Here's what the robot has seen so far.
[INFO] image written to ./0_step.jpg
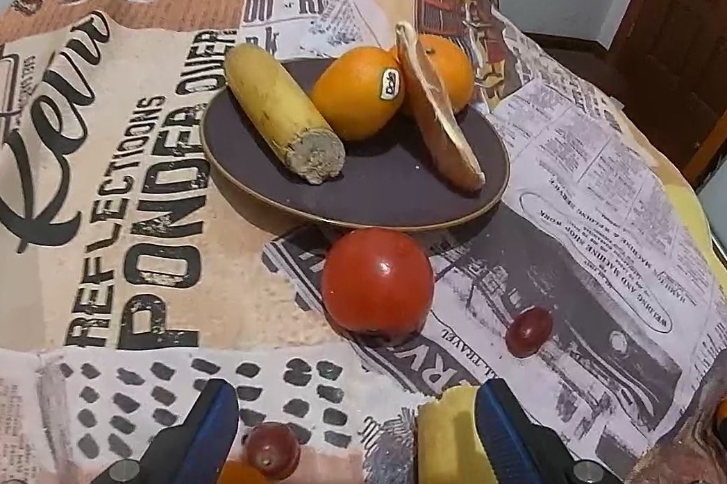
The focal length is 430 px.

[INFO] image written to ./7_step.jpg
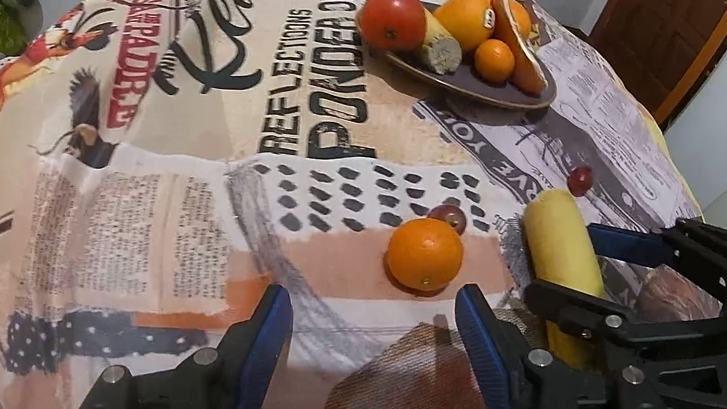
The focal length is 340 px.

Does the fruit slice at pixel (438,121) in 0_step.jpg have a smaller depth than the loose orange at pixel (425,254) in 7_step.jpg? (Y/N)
N

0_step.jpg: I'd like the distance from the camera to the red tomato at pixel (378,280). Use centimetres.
16.8

